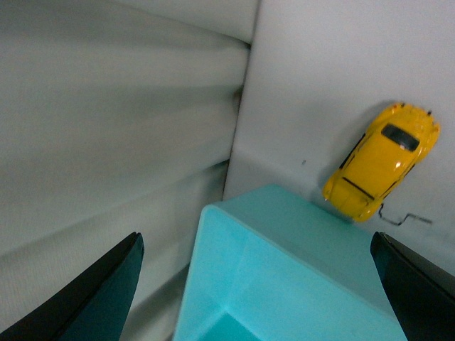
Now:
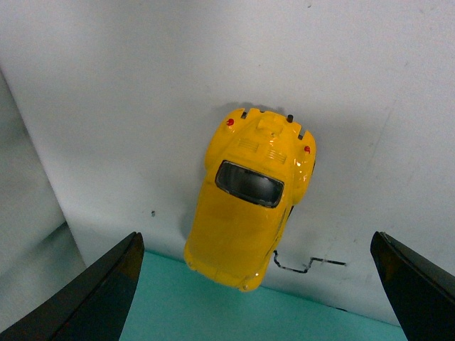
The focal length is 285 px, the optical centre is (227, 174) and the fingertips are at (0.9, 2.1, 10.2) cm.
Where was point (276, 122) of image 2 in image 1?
[421, 113]
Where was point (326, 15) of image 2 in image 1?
out of view
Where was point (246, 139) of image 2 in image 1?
[403, 116]
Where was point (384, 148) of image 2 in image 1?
out of view
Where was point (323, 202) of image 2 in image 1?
[429, 174]
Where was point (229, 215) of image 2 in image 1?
[383, 150]
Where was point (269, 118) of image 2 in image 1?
[418, 109]
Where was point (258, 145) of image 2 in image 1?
[410, 120]
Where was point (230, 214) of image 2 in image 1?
[384, 150]
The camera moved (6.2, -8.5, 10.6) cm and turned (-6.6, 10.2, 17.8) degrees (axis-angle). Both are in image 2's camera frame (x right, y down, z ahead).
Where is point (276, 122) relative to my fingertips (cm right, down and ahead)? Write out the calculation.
Match in image 1: (421, 113)
Lens distortion: small
Corrected for the turn = (421, 113) rotated by (6.6, -10.2, -17.8) degrees = (331, 39)
Disparity in y = 39 - 122 = -83 px
Pixels from centre = 39 - 174 = -135 px
Depth = (focal length * move down - pixels from centre * move ahead) / disparity = (285 * (-8.5) - (-135) * 10.6) / (-83) = (-2422.5 - (-1431)) / (-83) = -991.5 / (-83) = 11.9 cm
Right of the camera = (x - centre x) * depth / focal length = (276 - 227) * 11.9 / 285 = 2.0 cm
Down from the camera = (y - centre y) * depth / focal length = (122 - 174) * 11.9 / 285 = -2.2 cm
From the fingertips = (right, down, depth) - fingertips = (2.0, -2.2, 11.9) - (0.9, 2.1, 10.2) = (1.1, -4.3, 1.7) cm
Between the fingers? no
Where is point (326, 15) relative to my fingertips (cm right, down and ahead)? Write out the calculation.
Match in image 1: out of view, so can't triangulate
Depth by eye ≈ 10.2 cm
Right of the camera = (x - centre x) * depth / focal length = (326 - 227) * 10.2 / 285 = 3.5 cm
Down from the camera = (y - centre y) * depth / focal length = (15 - 174) * 10.2 / 285 = -5.7 cm
From the fingertips = (right, down, depth) - fingertips = (3.5, -5.7, 10.2) - (0.9, 2.1, 10.2) = (2.6, -7.8, 0.0) cm
Between the fingers? no
